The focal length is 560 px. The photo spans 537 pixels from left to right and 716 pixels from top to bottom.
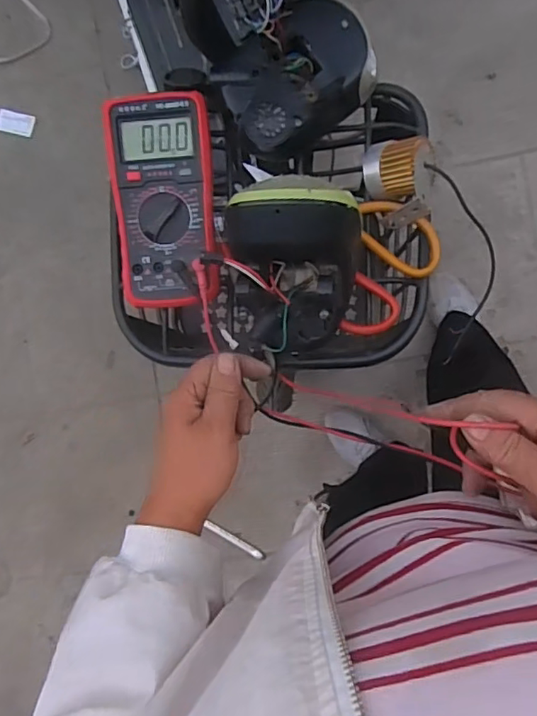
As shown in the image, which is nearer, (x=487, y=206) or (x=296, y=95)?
(x=296, y=95)

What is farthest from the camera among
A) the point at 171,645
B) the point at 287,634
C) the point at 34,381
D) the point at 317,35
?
the point at 34,381

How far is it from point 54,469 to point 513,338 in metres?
1.139

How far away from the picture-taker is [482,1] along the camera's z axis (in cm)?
124.1

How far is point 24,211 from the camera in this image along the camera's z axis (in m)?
1.420

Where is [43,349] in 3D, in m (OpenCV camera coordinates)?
(-0.566, -0.022, 1.406)

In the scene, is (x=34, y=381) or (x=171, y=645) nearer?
(x=171, y=645)

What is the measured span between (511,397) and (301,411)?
35.93 inches

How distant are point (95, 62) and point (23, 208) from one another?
1.326 ft

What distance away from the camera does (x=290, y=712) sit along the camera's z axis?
0.191 metres

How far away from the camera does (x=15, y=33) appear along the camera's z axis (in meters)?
1.386

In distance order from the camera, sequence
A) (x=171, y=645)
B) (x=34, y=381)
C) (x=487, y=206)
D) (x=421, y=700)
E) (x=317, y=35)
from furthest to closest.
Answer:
(x=34, y=381) → (x=487, y=206) → (x=317, y=35) → (x=171, y=645) → (x=421, y=700)

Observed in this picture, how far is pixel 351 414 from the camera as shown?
124.2cm

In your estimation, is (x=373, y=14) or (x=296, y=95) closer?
(x=296, y=95)

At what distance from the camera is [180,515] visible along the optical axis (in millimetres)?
364

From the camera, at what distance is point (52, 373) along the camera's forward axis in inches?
54.96

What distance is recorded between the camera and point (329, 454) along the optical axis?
50.47 inches

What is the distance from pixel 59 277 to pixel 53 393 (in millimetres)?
293

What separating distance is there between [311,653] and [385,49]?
4.302 feet

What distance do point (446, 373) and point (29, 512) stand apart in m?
1.071

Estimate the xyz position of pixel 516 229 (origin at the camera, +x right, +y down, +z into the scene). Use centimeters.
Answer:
(54.2, -28.1, 122.1)

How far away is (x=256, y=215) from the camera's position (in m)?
0.458

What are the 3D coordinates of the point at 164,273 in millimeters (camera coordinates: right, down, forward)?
(-94, -76, 505)
